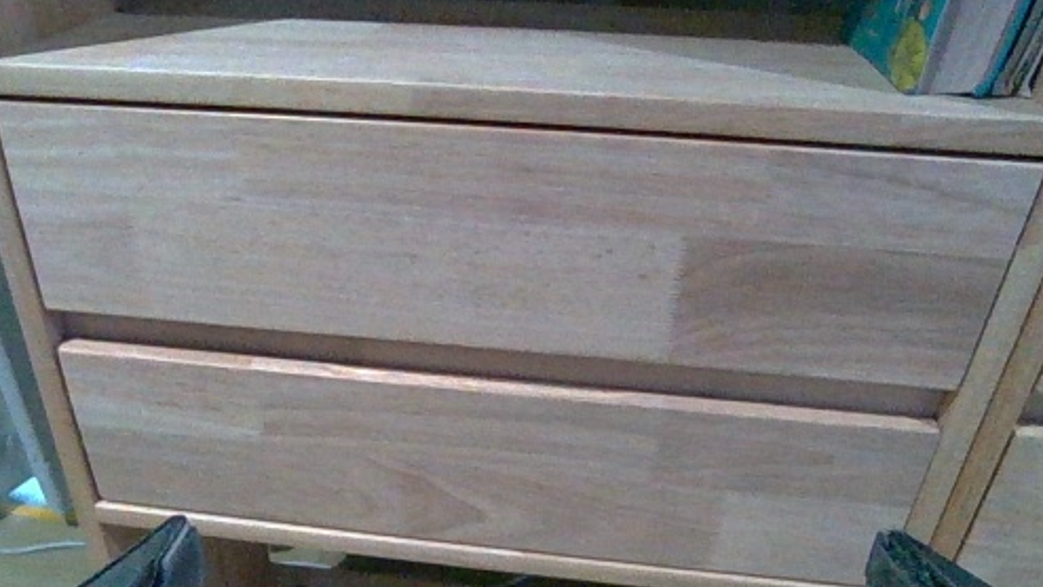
In the real world, how long is the drawer fronts in mm?
537 mm
